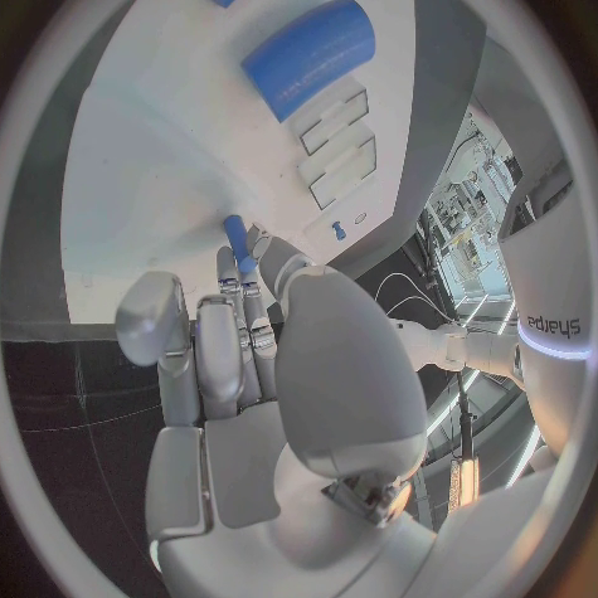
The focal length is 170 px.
Query: Are the camera and the spot at pixel (218, 157) separated by more than 170 mm? Return a boolean.
Result: false
Query: Are the camera and the spot at pixel (288, 129) separated by more than 53 mm? Return a boolean.
Result: true
Query: Are the camera and the spot at pixel (203, 253) separated by more than 100 mm? Return a boolean.
Result: true
Query: Are the camera and the spot at pixel (441, 354) separated by more than 690 mm? Return a boolean.
Result: false
Query: Are the camera and the spot at pixel (214, 154) separated by more than 200 mm? Return a boolean.
Result: false
Query: Are the camera and the spot at pixel (399, 307) separated by more than 1200 mm? Return a boolean.
Result: false
Query: Along the viewing direction, how far away is the spot at pixel (359, 173)?
Result: ~138 mm
